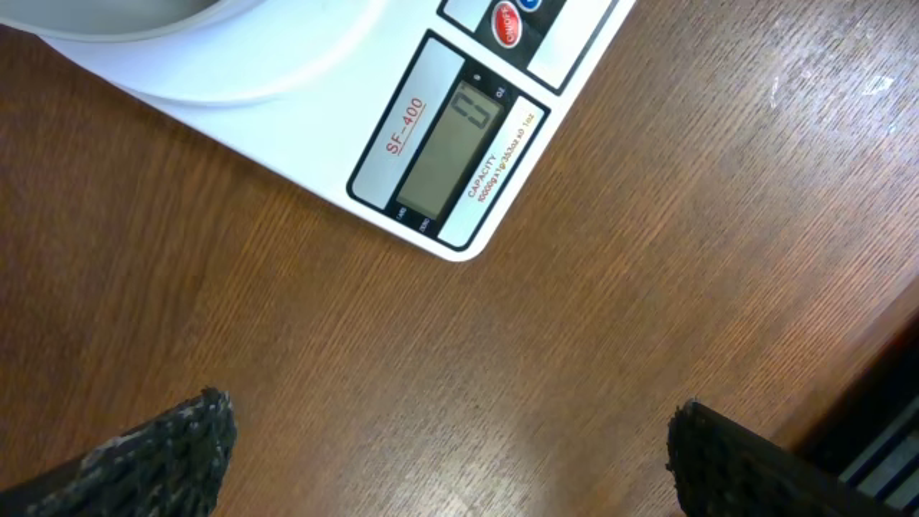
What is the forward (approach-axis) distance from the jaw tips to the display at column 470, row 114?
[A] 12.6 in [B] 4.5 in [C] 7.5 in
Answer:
B
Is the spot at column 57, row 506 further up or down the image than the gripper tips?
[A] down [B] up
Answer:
A
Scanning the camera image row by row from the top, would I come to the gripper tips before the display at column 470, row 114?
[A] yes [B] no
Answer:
B
